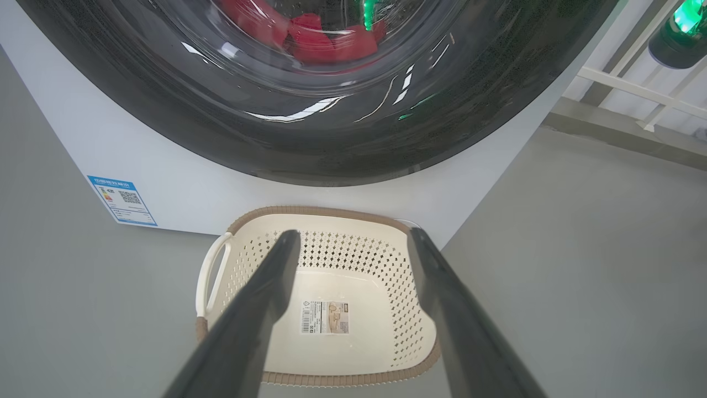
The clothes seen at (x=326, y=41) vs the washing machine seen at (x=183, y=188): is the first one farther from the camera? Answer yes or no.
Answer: no
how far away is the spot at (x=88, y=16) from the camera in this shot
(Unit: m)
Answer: 0.205 m
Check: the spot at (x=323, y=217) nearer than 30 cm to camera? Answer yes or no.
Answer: no
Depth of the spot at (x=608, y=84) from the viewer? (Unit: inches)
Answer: 43.0 in
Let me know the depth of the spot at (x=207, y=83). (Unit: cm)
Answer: 26.6 cm
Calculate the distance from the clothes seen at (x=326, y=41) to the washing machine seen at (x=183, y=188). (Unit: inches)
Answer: 11.3 in
